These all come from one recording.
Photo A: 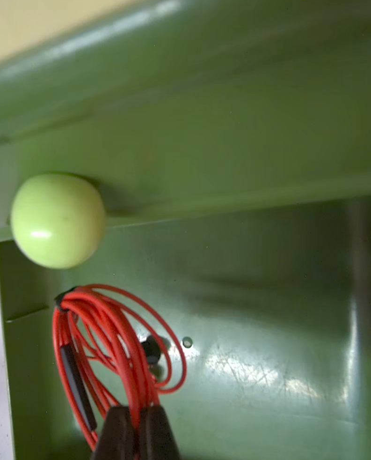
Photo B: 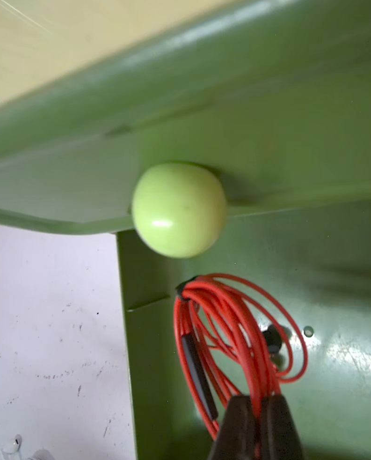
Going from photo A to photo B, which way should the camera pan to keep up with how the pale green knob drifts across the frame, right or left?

Right.

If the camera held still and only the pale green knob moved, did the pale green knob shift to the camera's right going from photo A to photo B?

Yes.

